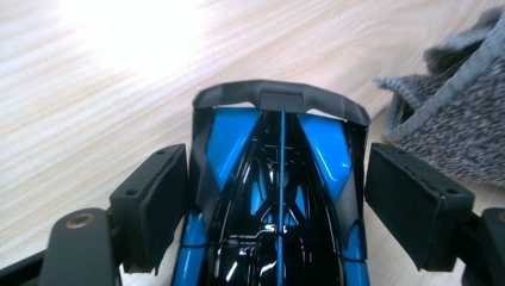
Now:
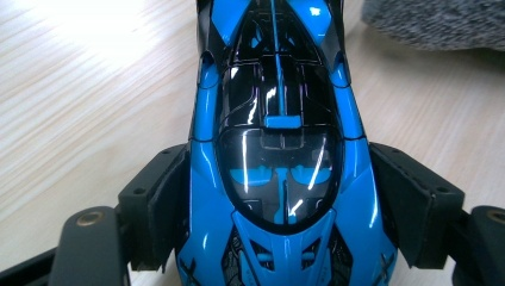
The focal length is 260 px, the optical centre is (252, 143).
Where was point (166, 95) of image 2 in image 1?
hidden
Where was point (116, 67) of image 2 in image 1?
[198, 75]
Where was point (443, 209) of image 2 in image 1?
on the gripper
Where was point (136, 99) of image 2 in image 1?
hidden
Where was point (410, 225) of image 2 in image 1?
on the gripper
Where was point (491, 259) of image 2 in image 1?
on the gripper
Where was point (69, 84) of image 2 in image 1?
[156, 84]
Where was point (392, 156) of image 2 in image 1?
on the gripper
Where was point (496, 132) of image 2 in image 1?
out of view
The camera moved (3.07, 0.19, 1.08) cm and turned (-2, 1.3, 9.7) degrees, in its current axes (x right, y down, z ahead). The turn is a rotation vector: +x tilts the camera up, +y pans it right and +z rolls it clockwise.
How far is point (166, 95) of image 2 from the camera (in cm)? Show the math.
Same point in image 1: hidden, so can't triangulate
Depth ~ 12.7 cm
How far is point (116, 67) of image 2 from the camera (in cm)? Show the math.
Same point in image 1: (198, 75)
Lens distortion: small
Without the rotation = (198, 75) rotated by (2, -1.3, -9.7) degrees = (180, 76)
Shift in x = 180 - 116 = 64 px
Pixels from centre = 180 - 252 = -72 px
Depth = (focal length * move right - pixels from centre * move ahead) / shift = (260 * 3.07 - (-72) * 1.08) / 64 = (798.2 - (-77.76)) / 64 = 875.96 / 64 = 13.7 cm
